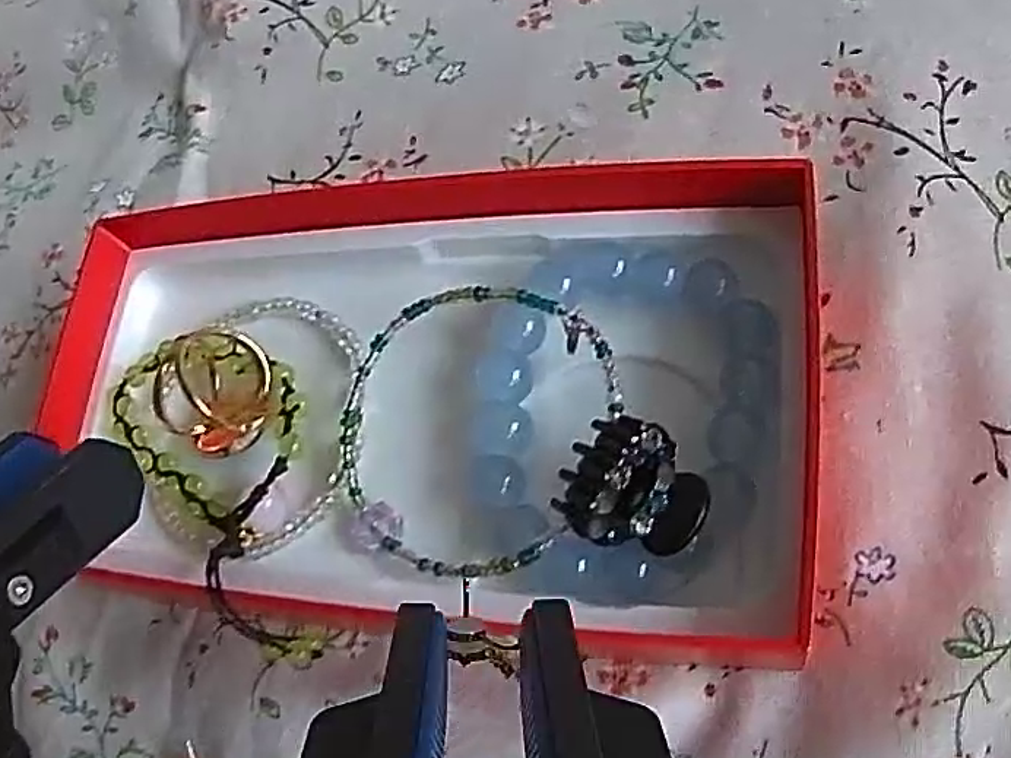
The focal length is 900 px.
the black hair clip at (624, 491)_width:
2.6 cm
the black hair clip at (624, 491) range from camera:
15.9 cm
